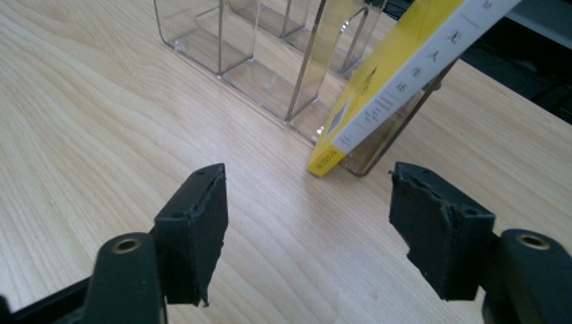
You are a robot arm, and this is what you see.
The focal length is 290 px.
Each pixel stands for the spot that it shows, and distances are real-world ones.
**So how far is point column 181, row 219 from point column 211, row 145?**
about 6.8 in

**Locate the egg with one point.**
not in frame

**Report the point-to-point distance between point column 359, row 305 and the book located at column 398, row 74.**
about 5.5 in

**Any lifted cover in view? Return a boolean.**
false

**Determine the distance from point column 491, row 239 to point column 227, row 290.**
about 5.9 in

